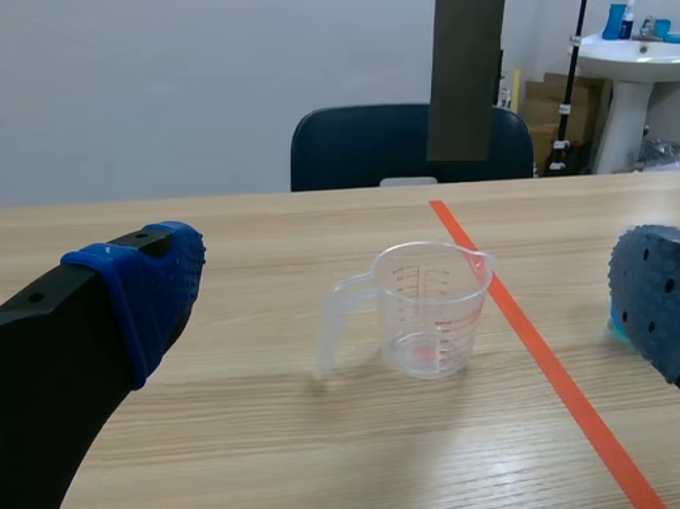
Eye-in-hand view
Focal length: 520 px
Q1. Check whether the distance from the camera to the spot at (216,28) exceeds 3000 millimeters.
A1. no

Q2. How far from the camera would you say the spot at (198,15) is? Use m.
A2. 1.083 meters

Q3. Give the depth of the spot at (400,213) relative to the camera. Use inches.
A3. 27.5 inches

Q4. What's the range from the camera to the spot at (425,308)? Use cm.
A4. 36.4 centimeters

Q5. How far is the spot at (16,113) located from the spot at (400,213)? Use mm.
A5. 717 millimeters

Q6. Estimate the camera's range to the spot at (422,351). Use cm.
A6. 39.5 centimeters

